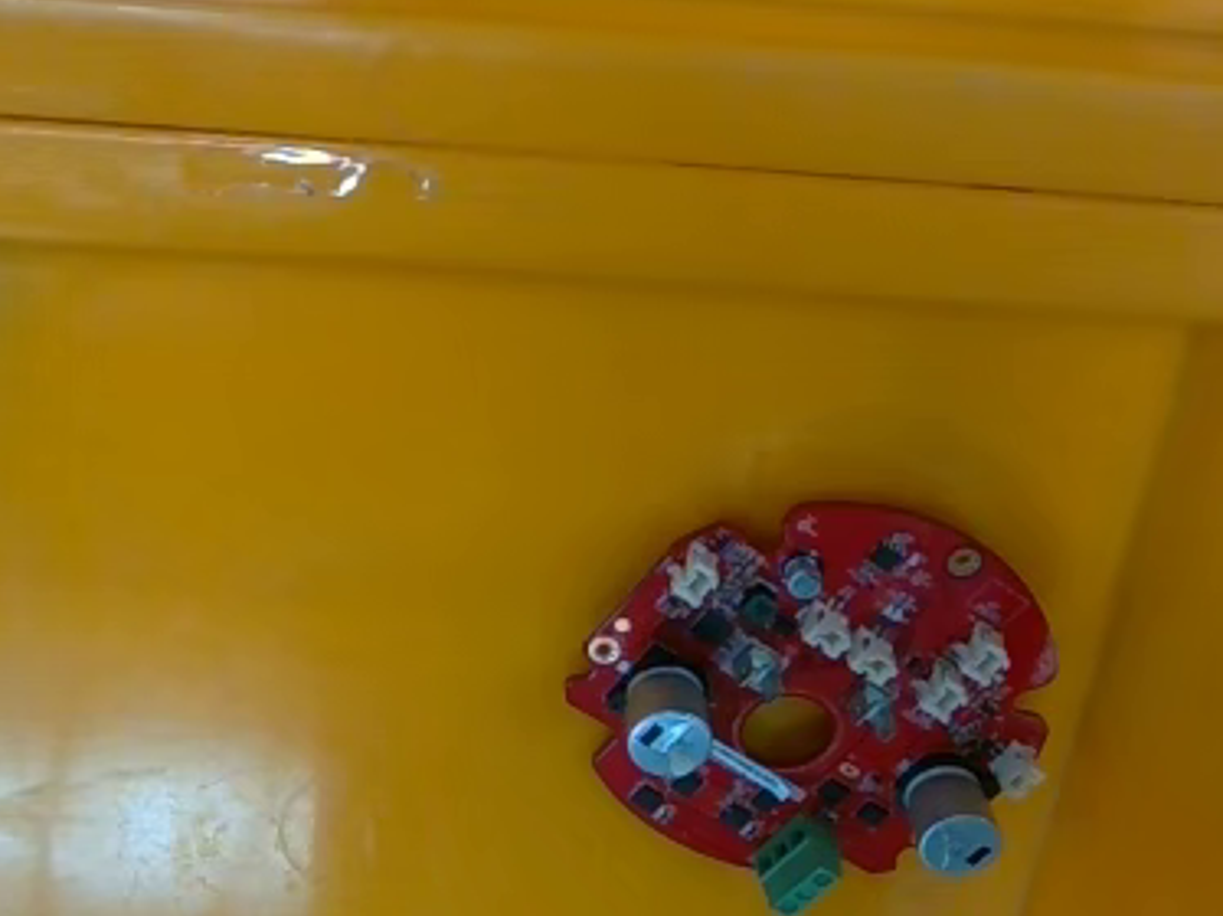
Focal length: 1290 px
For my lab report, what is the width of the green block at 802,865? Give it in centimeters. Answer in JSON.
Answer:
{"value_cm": 1.7}
